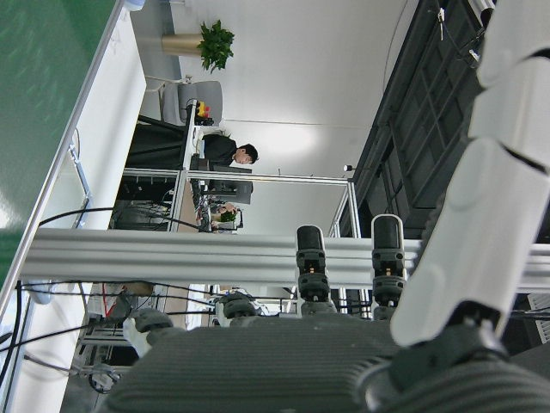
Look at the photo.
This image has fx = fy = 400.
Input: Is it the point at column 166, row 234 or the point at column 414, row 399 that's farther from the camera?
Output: The point at column 166, row 234
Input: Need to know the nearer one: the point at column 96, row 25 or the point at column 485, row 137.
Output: The point at column 485, row 137
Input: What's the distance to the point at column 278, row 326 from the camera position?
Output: ~97 mm
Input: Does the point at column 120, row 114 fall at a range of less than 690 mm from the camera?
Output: No
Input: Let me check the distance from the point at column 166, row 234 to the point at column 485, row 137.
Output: ~467 mm
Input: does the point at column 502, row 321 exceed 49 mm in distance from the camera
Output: Yes
